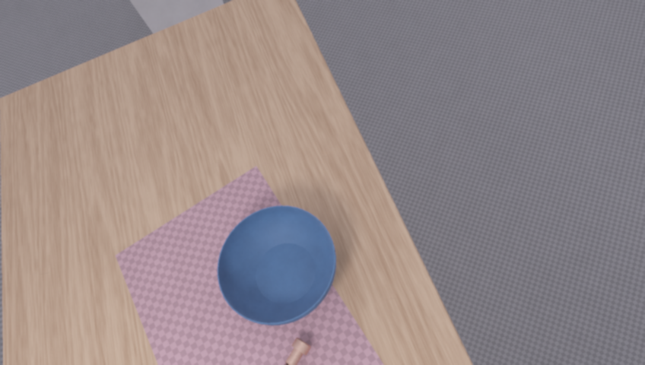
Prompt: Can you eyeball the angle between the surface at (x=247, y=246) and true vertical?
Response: Around 46°

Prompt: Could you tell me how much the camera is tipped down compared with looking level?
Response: Around 61°

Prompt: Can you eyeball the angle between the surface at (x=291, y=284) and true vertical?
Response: Around 90°

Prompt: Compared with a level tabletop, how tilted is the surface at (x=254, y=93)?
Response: Around 0°

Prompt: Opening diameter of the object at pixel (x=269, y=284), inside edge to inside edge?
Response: Around 17.0 centimetres

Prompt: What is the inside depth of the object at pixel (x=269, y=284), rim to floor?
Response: Around 5.6 centimetres

